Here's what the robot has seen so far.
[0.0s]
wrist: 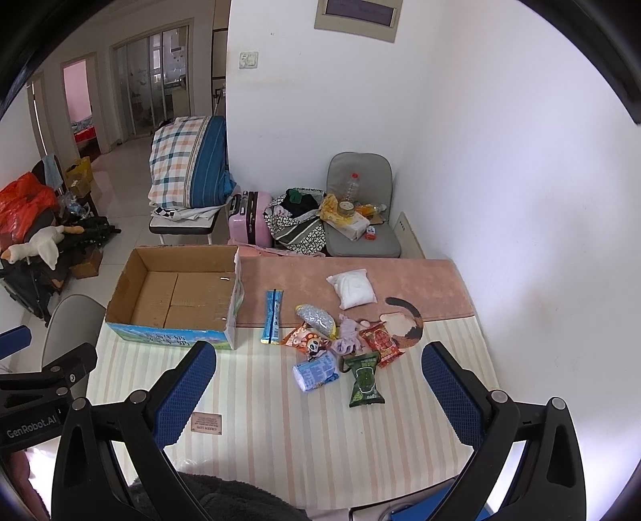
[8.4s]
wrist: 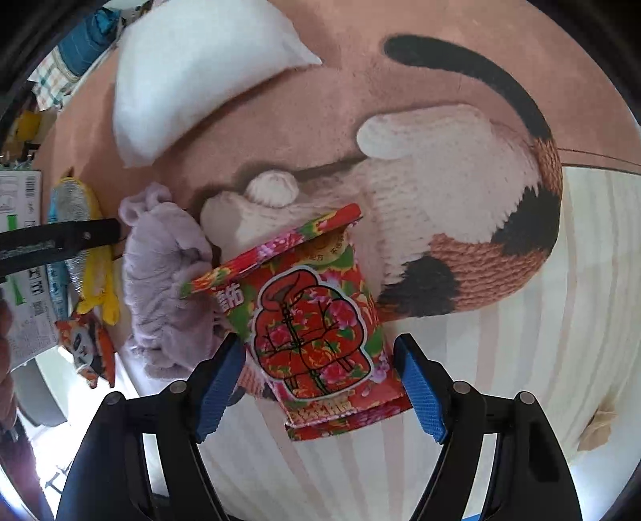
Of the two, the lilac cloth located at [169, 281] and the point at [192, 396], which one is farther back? lilac cloth located at [169, 281]
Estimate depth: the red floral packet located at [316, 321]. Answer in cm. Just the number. 10
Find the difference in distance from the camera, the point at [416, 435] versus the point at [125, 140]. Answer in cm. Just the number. 5
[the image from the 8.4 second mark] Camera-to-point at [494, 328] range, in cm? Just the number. 12
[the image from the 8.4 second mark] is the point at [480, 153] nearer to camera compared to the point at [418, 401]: nope
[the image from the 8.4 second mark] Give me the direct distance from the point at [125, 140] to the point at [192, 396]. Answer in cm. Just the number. 13
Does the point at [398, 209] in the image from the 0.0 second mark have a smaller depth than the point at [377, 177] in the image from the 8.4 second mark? nope
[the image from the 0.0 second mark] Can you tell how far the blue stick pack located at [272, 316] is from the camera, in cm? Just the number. 62
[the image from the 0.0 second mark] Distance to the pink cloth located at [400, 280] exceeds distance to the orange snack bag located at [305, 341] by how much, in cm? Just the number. 21
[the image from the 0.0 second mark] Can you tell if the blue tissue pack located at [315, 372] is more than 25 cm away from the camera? yep
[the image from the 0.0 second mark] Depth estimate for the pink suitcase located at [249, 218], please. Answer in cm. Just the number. 124
